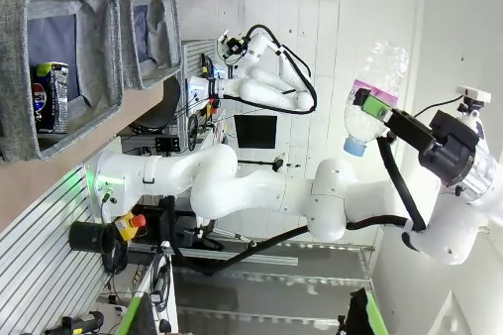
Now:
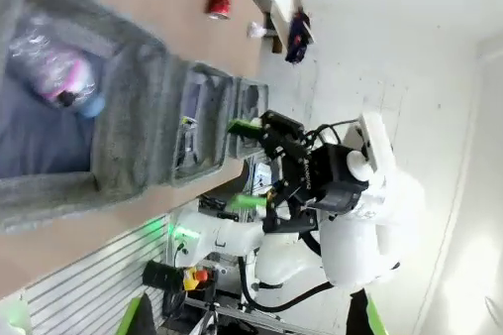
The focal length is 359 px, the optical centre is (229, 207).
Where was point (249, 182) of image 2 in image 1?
[182, 100]
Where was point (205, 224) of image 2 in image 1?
[128, 167]
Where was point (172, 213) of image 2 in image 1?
[89, 162]
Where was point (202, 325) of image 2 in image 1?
[152, 271]
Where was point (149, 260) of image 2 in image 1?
[72, 222]
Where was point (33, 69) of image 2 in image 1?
out of view
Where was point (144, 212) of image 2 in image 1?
[29, 191]
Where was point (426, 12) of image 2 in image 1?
out of view
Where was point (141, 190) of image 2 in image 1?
out of view
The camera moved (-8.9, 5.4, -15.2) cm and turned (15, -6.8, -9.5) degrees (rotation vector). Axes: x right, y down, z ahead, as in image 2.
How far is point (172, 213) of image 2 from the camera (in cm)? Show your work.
Same point in image 1: (89, 162)
Lens distortion: too large to triangulate
Depth by eye ≈ 113.9 cm
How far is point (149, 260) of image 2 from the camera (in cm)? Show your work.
Same point in image 1: (72, 222)
Lens distortion: too large to triangulate
Depth by eye ≈ 105.5 cm
